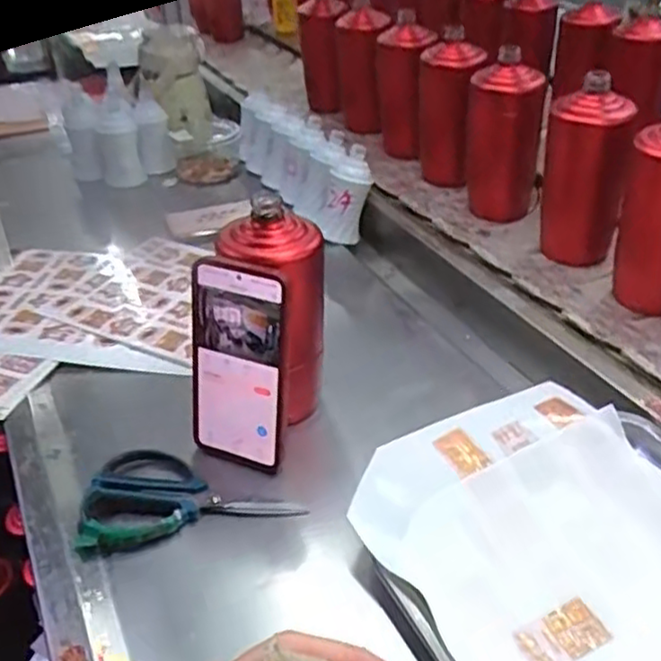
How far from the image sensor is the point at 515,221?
0.899 meters

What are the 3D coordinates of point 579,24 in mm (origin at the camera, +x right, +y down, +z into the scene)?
(372, -456, 1042)

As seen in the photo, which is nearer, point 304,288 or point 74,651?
point 74,651

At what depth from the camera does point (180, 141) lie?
114.1 cm

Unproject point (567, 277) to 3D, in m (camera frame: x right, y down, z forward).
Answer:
(0.264, -0.060, 0.785)

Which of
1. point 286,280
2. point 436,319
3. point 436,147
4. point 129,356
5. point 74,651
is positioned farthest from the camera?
point 436,147

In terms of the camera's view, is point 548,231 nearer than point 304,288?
No

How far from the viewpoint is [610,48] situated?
987 mm

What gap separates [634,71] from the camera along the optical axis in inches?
38.97

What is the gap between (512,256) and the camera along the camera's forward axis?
2.674 feet

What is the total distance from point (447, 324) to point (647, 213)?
22.3 centimetres

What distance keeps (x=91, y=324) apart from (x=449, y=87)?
58.5 cm

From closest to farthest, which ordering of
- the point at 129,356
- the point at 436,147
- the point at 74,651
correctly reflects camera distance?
the point at 74,651 → the point at 129,356 → the point at 436,147

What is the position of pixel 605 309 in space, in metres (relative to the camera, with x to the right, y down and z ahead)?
(0.277, -0.021, 0.707)

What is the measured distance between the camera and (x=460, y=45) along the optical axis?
919 millimetres

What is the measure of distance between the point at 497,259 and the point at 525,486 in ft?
1.125

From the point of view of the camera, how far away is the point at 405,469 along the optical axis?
53.0 cm

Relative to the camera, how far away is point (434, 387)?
2.255 ft

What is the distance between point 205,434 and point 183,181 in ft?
2.058

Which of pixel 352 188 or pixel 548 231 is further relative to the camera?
pixel 352 188

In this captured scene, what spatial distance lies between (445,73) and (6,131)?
0.799 m

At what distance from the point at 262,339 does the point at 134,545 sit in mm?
172

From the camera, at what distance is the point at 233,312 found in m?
0.532
